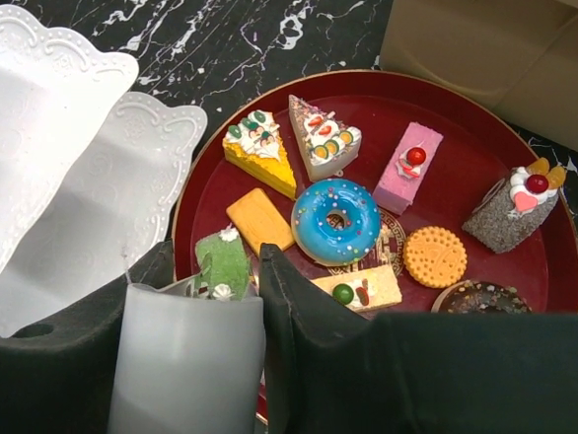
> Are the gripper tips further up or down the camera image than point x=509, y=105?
down
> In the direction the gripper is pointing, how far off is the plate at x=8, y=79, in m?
0.151 meters
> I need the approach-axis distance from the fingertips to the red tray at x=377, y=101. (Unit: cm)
23.3 centimeters
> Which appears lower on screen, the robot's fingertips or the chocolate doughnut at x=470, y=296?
the chocolate doughnut at x=470, y=296
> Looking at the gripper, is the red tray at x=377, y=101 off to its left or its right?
right
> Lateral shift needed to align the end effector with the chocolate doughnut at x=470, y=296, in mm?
right by 172 millimeters
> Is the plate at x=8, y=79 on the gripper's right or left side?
left
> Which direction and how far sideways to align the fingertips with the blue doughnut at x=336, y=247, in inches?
right by 3.2 inches
